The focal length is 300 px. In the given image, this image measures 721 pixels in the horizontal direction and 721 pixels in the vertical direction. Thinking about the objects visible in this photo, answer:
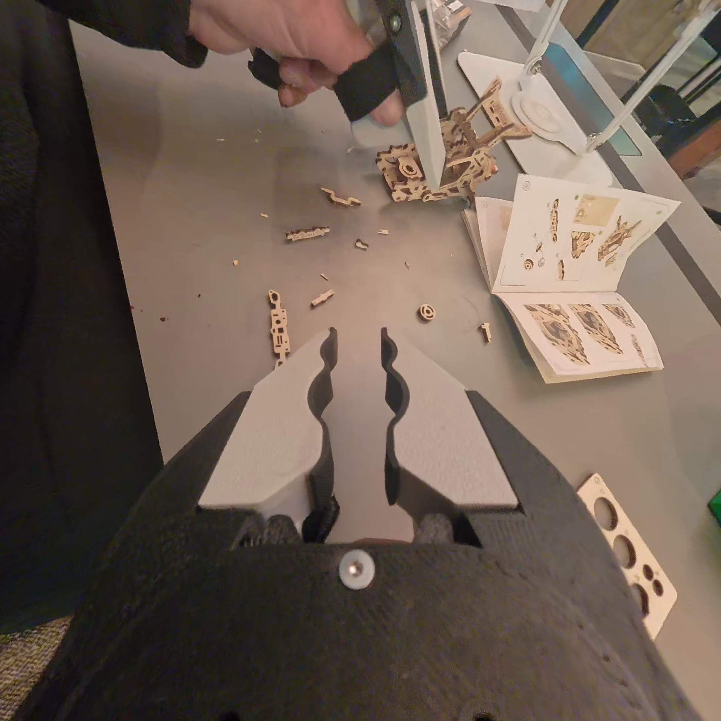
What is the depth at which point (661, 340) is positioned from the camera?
31.0 centimetres

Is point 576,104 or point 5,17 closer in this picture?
point 5,17

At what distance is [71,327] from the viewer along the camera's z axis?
0.154 metres

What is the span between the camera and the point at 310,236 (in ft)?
0.713

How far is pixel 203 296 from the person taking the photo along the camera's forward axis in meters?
0.180

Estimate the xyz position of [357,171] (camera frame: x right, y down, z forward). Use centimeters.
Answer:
(-0.2, -16.2, 25.9)

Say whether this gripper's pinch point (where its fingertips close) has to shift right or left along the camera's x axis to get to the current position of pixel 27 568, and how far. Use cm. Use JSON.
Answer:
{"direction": "left", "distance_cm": 17.3}

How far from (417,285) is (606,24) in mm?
4220

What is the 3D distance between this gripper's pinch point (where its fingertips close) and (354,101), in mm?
158

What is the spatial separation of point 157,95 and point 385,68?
169 millimetres

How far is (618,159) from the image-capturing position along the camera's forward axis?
17.19 inches

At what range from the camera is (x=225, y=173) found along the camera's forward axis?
0.215 meters

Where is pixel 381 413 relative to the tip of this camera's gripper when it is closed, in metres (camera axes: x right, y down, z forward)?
(0.013, 0.048, 0.037)

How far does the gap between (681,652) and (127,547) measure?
1.062ft

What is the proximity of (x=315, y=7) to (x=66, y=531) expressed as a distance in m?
0.306

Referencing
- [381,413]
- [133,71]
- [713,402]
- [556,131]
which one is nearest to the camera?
[381,413]

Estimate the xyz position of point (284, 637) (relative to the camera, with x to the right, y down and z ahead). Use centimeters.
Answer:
(-1.1, 3.9, 4.2)

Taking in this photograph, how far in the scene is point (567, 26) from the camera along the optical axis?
2.291 meters

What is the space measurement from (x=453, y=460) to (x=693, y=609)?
0.289 meters

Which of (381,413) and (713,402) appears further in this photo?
(713,402)

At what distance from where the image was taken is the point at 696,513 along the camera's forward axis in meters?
0.241

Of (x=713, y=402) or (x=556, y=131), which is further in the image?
(x=556, y=131)

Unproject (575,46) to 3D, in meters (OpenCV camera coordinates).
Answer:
(0.388, -0.567, 0.546)

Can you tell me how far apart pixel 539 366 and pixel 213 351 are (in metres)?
0.223

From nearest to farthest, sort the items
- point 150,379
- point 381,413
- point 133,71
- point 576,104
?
point 150,379 → point 381,413 → point 133,71 → point 576,104

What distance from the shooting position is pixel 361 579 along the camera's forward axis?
2.09 inches

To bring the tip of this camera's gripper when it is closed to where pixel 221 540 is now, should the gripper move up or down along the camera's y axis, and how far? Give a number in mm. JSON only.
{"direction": "down", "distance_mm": 49}
